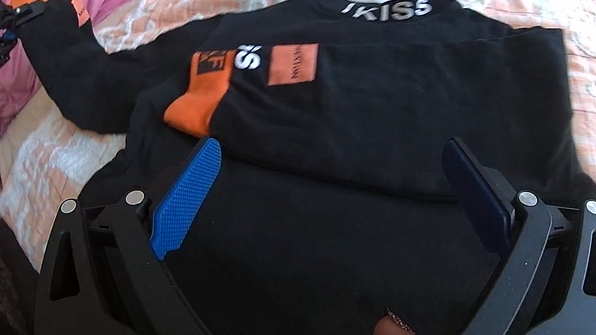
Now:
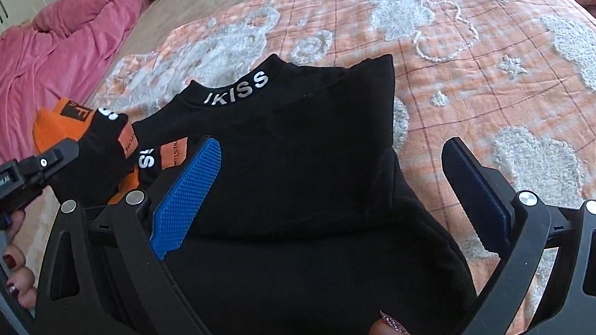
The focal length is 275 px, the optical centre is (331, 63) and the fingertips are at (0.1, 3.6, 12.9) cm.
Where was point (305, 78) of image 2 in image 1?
[472, 23]
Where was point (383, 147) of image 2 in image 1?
[567, 117]
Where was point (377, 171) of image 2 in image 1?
[561, 140]
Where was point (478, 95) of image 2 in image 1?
out of view
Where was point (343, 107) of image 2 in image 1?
[524, 64]
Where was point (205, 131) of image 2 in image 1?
[343, 44]
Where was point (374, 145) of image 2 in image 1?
[558, 113]
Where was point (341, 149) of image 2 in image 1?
[523, 108]
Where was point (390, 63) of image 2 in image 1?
[562, 38]
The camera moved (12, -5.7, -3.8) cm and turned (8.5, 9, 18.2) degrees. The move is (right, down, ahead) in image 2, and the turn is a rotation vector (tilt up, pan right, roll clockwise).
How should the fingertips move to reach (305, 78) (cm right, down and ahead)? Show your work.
Match in image 1: (472, 23)
Lens distortion: too large to triangulate
Estimated depth ≈ 31.5 cm
Right of the camera = (x − centre x) × depth ÷ focal length = (305 − 331) × 31.5 ÷ 275 = -3.0 cm
Down from the camera = (y − centre y) × depth ÷ focal length = (78 − 63) × 31.5 ÷ 275 = 1.7 cm
Offset = (right, down, depth) − fingertips = (-3.0, 1.7, 31.5) − (0.1, 3.6, 12.9) = (-3.1, -1.9, 18.6) cm
Would the fingertips close on that exact spot? no
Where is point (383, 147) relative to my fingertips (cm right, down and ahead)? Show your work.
Match in image 1: (567, 117)
Lens distortion: too large to triangulate
Estimated depth ≈ 21.0 cm
Right of the camera ≈ 4.2 cm
Down from the camera ≈ 6.7 cm
Offset = (right, down, depth) − fingertips = (4.2, 6.7, 21.0) − (0.1, 3.6, 12.9) = (4.1, 3.1, 8.1) cm
Would the fingertips close on that exact spot? no
